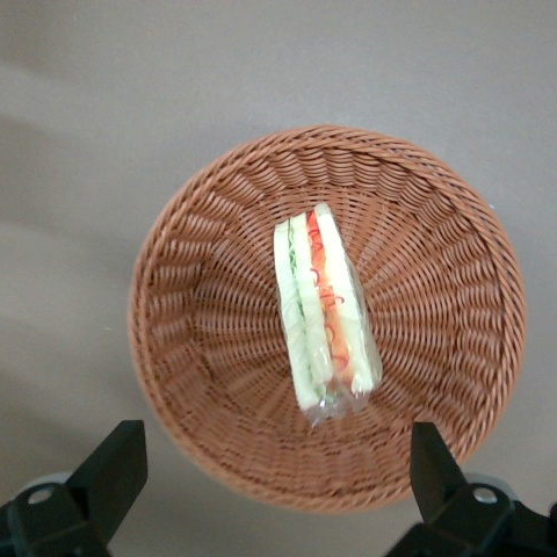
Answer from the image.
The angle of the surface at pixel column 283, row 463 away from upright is 35°.
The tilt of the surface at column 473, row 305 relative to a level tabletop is 63°.
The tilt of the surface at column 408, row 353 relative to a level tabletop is 5°.
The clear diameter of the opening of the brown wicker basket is 10.8in.
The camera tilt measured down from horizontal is 80°.
